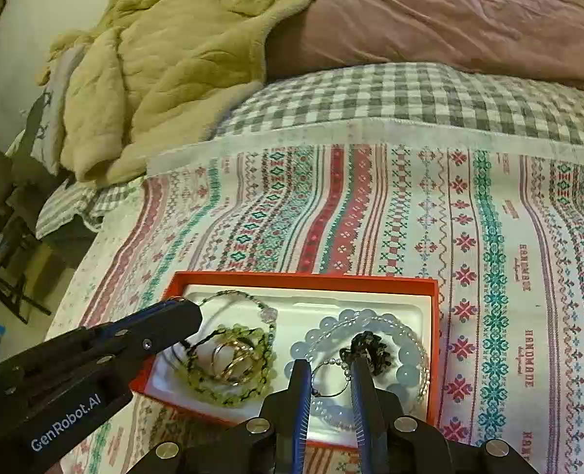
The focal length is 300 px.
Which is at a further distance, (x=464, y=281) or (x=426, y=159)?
(x=426, y=159)

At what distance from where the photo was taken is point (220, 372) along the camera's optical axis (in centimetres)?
16.8

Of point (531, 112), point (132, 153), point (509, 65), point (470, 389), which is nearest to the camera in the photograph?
point (470, 389)

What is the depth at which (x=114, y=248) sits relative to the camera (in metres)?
0.423

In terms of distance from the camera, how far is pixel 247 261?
275 mm

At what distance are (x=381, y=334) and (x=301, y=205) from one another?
19.0 cm

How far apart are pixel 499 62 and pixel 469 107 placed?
0.759 feet

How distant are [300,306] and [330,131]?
0.220 m

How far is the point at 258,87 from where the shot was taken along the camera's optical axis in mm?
532

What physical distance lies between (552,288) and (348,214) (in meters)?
0.194

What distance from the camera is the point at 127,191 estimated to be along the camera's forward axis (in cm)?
51.8

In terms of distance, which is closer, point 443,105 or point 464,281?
point 464,281

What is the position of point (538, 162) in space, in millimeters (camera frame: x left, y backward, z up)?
(-243, -224, 91)

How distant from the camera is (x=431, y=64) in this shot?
40.3 centimetres

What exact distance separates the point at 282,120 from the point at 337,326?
301 millimetres

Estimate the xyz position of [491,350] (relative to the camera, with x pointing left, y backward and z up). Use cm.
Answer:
(-13.2, -15.7, -7.1)

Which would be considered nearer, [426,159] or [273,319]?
[273,319]

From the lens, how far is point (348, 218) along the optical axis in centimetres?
28.1

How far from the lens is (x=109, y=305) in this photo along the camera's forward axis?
32.9 centimetres

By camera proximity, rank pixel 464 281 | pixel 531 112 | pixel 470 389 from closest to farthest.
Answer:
pixel 470 389, pixel 464 281, pixel 531 112

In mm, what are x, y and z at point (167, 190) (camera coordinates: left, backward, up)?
(191, -432, 76)

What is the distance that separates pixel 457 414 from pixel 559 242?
0.549 feet

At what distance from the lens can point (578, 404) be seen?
10.1 cm
